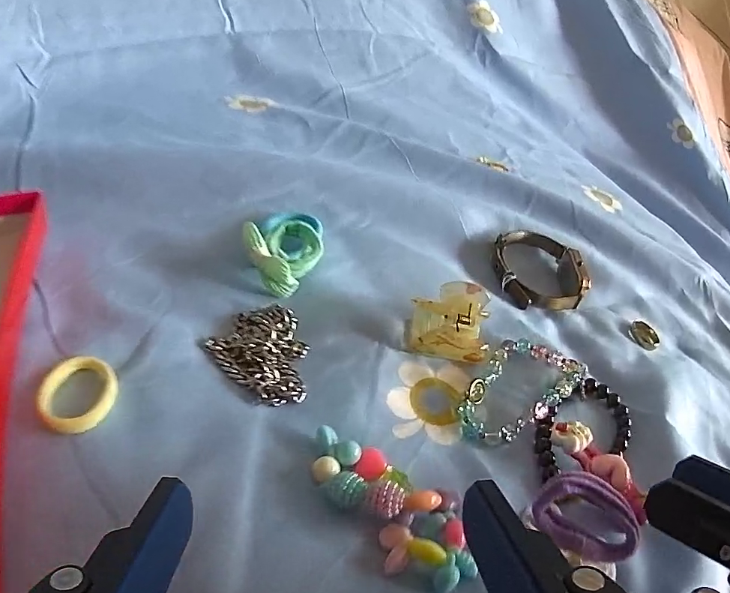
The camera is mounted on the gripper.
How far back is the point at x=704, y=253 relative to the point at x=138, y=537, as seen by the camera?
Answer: 0.382 meters
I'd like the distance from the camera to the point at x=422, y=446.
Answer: 0.176 meters
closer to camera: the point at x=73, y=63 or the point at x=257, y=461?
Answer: the point at x=257, y=461
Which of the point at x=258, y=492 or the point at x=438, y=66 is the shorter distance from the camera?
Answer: the point at x=258, y=492
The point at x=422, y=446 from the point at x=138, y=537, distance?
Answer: 0.122 meters
